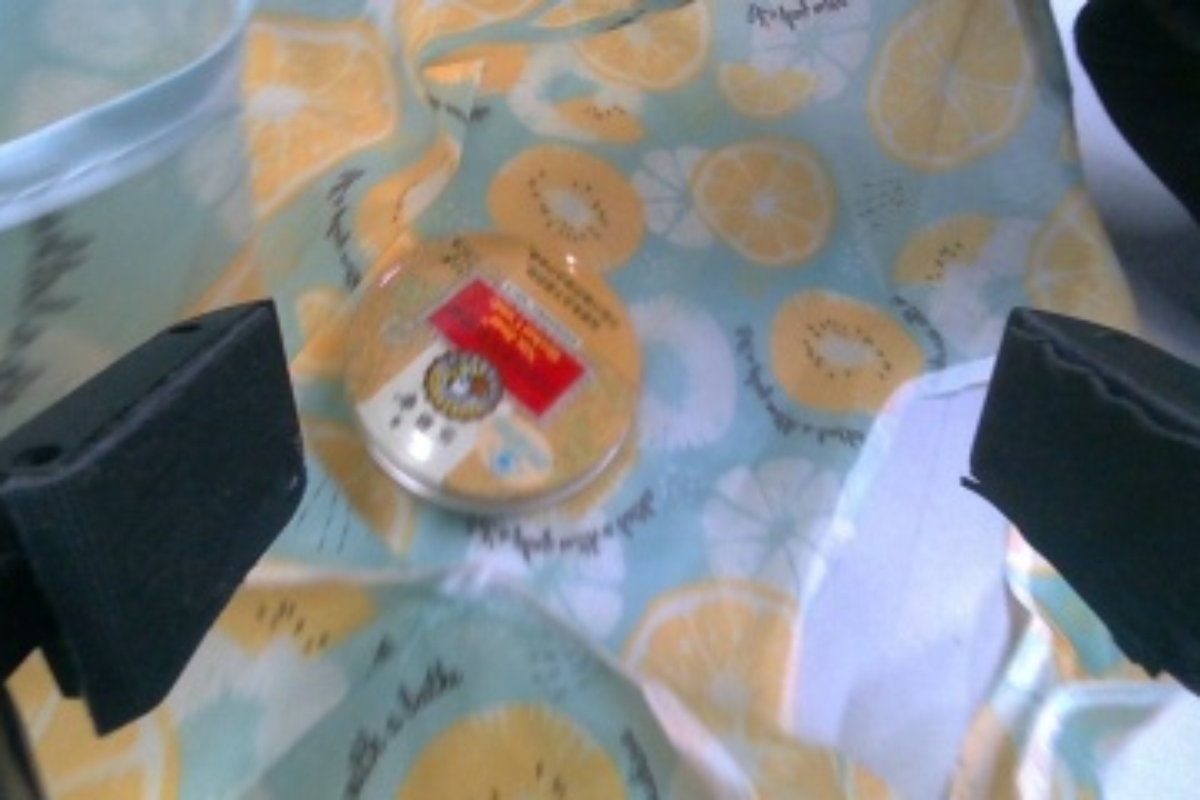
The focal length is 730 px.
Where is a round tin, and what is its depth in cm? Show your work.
Location: (495, 358)
Endpoints: (348, 375), (638, 375)
Apparent size = 638 − 348 = 290 px
True size ≈ 6.8 cm
Distance = focal length × true size / apparent size = 730 × 6.8 / 290 = 17.1 cm
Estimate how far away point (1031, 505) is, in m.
0.083
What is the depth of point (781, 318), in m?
0.220
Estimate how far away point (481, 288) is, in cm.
17.8
